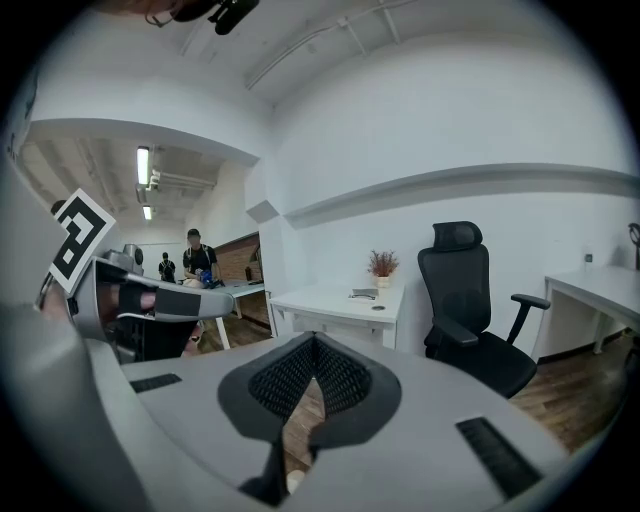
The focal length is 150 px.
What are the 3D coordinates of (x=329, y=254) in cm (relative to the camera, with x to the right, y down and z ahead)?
(9.9, -2.4, 139.4)

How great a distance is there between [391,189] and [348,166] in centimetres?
37.6

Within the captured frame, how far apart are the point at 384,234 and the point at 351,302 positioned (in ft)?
2.02

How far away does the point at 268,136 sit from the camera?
4.792 feet

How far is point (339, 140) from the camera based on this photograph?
1.07 metres

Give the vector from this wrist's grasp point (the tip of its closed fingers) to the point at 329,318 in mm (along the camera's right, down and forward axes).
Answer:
(62, 262, 636)

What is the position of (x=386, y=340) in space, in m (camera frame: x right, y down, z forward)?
(0.294, 0.362, 0.576)

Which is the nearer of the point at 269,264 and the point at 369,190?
the point at 369,190

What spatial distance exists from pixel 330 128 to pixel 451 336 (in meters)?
1.62

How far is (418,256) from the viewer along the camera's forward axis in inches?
30.99

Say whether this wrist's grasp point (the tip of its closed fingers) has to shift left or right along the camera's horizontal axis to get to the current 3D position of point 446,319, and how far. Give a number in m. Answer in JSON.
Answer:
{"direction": "right", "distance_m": 0.546}

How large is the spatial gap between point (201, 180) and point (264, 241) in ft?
8.05

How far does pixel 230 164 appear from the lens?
224.6 cm

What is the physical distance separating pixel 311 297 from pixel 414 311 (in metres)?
0.79

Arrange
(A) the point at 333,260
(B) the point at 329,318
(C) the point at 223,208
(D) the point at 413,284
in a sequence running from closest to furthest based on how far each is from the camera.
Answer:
(B) the point at 329,318 → (D) the point at 413,284 → (A) the point at 333,260 → (C) the point at 223,208

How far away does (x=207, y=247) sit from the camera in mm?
1906

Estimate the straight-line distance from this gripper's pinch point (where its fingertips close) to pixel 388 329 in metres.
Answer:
0.61

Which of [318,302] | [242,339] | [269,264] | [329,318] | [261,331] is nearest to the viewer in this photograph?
[329,318]

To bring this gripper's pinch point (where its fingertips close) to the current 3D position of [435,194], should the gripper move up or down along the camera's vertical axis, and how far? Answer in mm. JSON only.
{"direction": "up", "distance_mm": 496}

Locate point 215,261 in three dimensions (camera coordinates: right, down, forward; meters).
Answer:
(-1.578, 0.066, 2.048)

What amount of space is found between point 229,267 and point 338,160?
101.60 inches

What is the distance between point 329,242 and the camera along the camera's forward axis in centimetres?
138.5

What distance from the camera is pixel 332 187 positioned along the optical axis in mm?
1149

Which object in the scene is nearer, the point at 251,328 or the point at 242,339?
the point at 242,339

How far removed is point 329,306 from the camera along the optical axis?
2.555 ft

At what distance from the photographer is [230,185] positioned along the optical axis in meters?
2.25

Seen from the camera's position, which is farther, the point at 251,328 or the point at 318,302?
the point at 251,328
